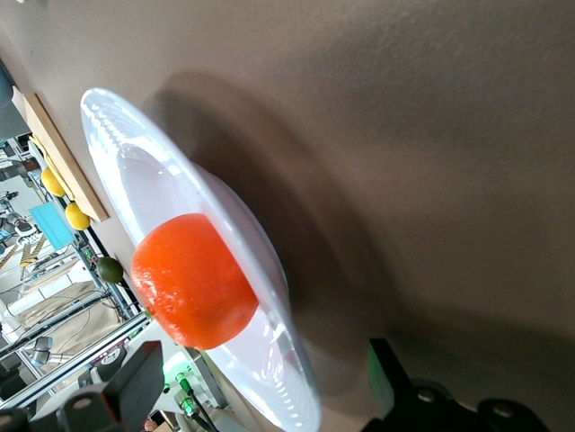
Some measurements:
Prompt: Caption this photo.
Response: A shiny orange-red fruit on a white plate, seen from a robot gripper.

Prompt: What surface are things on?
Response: They are on a plain brown tabletop, with a cluttered workspace beyond it.

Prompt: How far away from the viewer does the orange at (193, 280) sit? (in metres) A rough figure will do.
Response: 0.17 meters

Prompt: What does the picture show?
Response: A tilted close view shows a round orange-red item on a glossy white plate, with dark gripper fingers at the bottom edge and yellow fruit, a wooden board and metal framing in the background.

